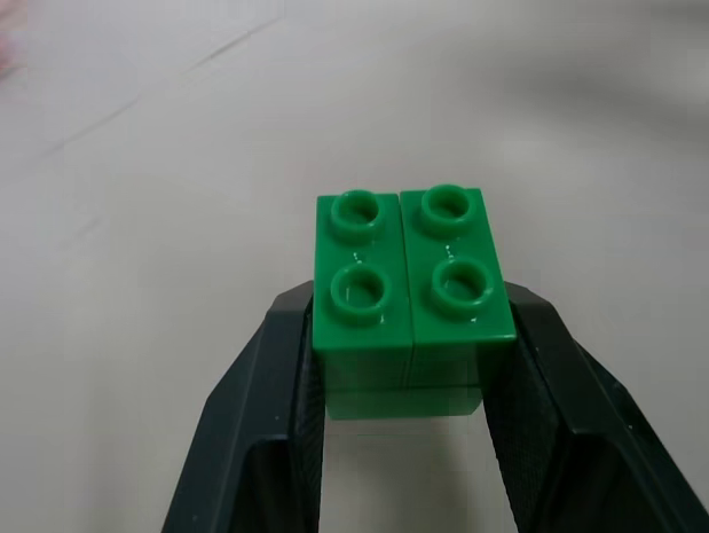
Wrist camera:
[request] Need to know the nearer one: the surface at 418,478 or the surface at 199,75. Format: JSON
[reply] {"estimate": "surface at 418,478"}
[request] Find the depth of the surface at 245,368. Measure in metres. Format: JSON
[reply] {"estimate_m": 0.07}
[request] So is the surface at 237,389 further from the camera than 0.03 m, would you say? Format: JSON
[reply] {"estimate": true}
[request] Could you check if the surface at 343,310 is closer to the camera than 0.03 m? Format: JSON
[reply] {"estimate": false}
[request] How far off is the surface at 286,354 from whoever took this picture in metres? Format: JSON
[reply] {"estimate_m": 0.07}
